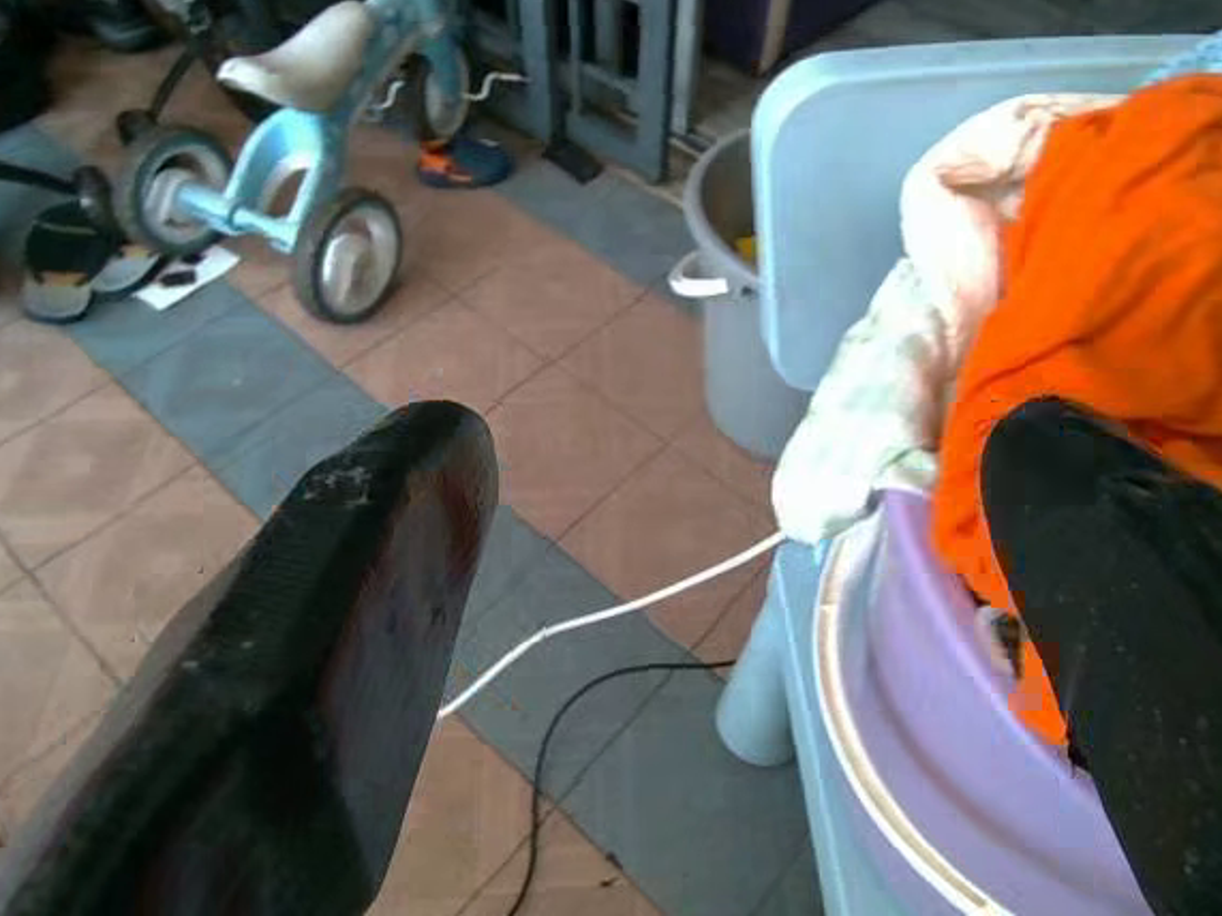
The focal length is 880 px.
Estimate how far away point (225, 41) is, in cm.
128.8
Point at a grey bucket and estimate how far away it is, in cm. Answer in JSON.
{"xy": [756, 407], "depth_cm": 96.5}
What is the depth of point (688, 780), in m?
0.813
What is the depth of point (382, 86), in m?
1.191
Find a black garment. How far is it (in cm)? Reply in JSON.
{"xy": [1208, 675], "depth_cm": 6.4}
